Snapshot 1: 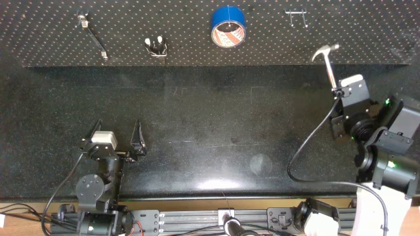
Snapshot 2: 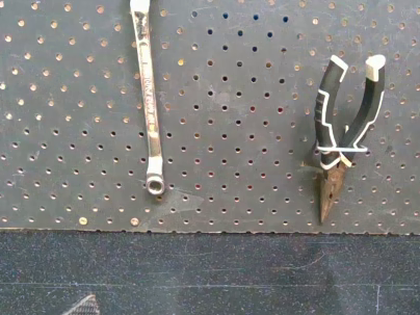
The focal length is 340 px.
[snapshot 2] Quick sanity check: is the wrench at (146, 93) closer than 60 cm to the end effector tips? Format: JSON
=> {"result": true}
